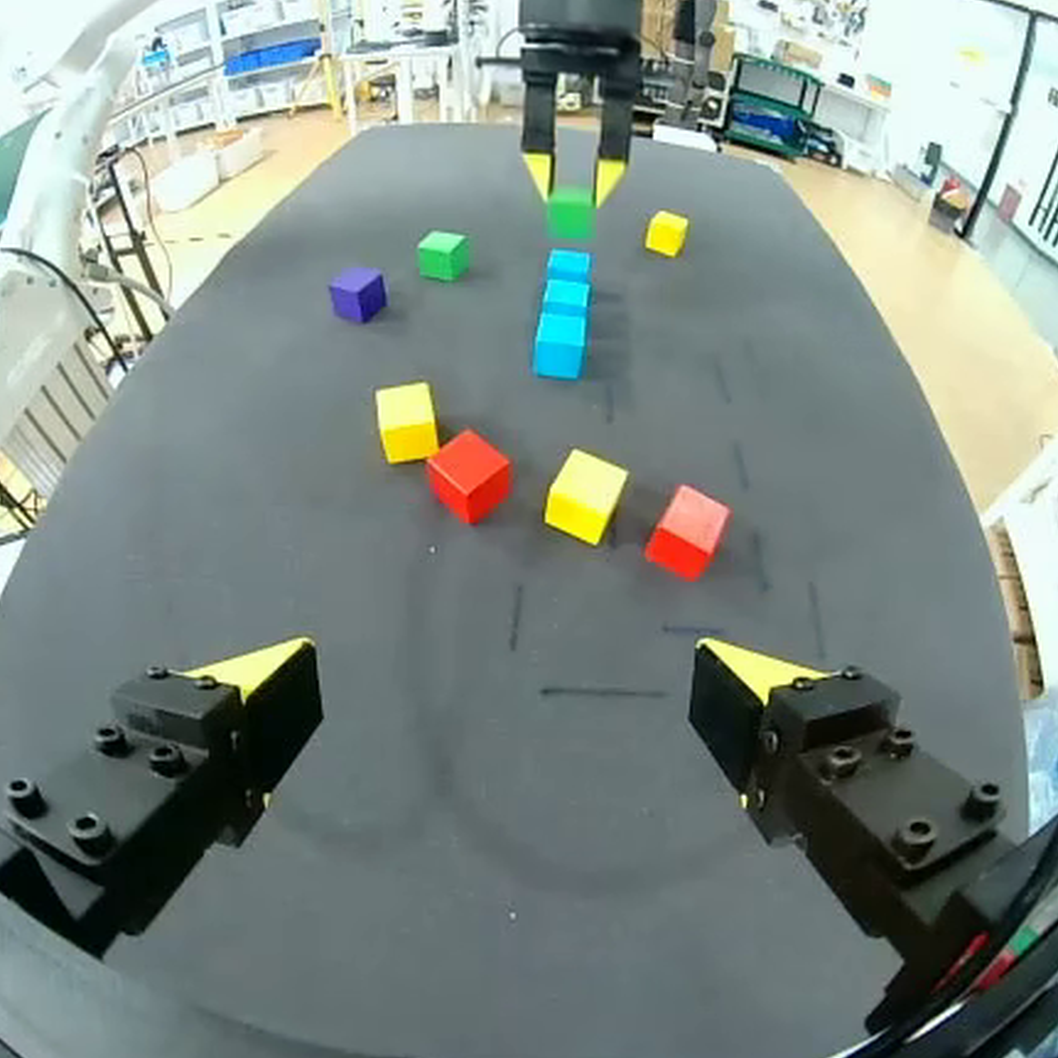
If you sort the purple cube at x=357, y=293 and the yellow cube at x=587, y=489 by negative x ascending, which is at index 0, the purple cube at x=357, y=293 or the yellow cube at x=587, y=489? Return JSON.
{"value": "the yellow cube"}
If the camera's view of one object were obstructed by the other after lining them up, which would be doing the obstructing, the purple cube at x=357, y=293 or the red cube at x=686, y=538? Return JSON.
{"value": "the red cube"}
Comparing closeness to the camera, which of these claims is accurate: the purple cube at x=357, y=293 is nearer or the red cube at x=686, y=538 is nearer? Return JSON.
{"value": "the red cube is nearer"}
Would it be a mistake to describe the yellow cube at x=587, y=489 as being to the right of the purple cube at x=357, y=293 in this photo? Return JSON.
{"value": "no"}
